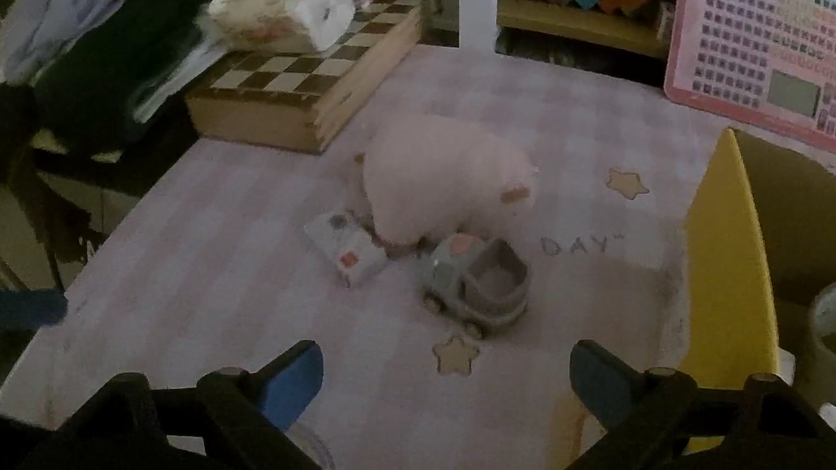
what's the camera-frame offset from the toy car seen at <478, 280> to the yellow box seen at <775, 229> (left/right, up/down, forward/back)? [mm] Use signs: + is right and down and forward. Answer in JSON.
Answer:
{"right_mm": 181, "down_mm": -28, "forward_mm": -14}
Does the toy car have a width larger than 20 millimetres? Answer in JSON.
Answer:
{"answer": true}
